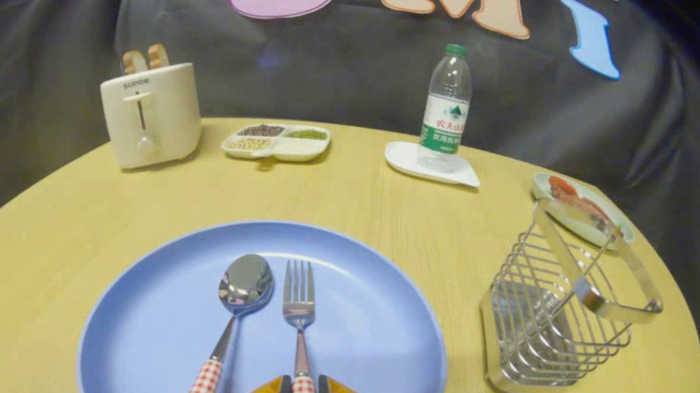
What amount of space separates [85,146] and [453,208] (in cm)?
94.1

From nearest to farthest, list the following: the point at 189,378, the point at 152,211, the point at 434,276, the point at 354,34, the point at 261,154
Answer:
the point at 189,378, the point at 434,276, the point at 152,211, the point at 261,154, the point at 354,34

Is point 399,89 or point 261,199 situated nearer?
point 261,199

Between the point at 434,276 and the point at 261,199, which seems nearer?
the point at 434,276

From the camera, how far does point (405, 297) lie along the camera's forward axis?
180mm

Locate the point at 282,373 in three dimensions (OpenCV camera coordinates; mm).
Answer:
(-35, 109, 138)

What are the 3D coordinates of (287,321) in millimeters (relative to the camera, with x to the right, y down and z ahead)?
(-38, 87, 171)

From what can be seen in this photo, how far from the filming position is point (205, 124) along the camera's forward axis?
62.6cm

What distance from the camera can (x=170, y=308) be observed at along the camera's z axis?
6.32 inches

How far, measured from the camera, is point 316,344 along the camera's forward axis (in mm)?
159

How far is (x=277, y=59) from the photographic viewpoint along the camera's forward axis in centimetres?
66.3

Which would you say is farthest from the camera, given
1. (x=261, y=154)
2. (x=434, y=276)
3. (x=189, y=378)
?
(x=261, y=154)

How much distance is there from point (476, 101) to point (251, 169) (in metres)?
0.544

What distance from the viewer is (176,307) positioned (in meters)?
0.163

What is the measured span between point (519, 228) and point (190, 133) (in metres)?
0.474

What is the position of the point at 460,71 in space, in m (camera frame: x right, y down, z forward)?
(0.162, -0.215, 0.396)

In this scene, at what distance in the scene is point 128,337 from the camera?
0.129 m

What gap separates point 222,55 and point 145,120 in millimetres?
429

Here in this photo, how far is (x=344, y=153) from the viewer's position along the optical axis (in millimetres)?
491

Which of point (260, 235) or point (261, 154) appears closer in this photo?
point (260, 235)

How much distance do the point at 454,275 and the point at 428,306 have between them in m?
0.090

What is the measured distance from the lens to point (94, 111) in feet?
2.071

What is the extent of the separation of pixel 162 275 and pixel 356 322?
0.448ft
